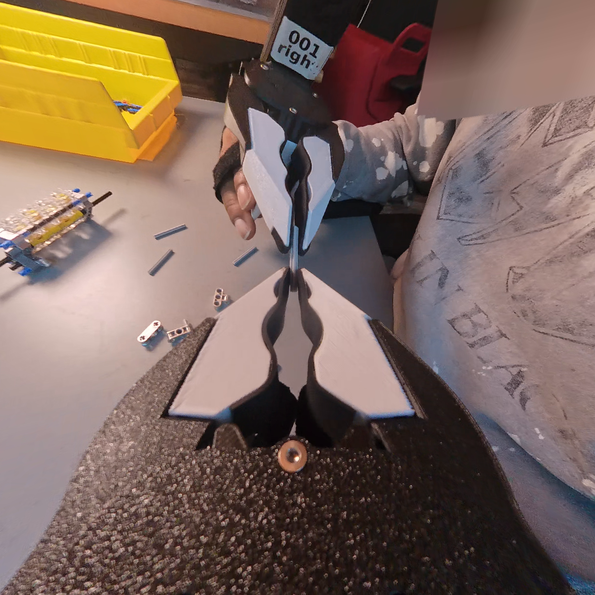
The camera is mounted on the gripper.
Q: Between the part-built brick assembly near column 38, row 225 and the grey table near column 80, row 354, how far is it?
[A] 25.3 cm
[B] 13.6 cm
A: B
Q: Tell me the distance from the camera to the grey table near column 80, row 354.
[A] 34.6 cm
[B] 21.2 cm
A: B
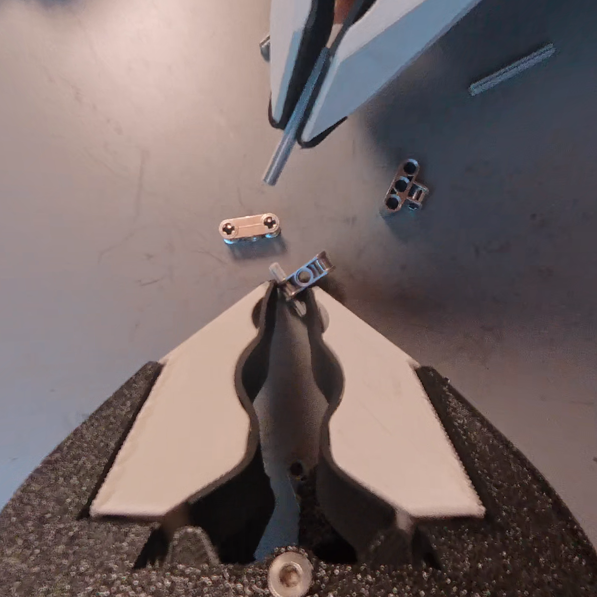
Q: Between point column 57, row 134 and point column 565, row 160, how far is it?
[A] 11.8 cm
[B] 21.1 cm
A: B
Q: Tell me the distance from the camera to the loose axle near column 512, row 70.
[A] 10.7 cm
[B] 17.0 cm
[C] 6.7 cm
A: B
